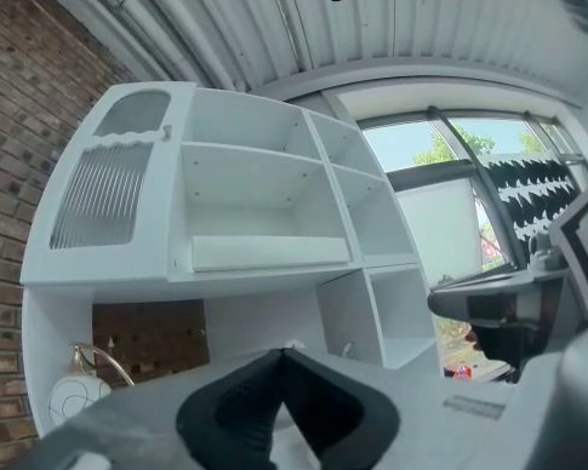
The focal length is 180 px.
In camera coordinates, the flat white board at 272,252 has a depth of 325 mm.
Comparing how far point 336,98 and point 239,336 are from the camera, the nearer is point 239,336.
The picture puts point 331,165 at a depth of 544 mm.
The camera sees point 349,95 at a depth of 1282 mm.
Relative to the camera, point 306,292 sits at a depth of 835 mm.
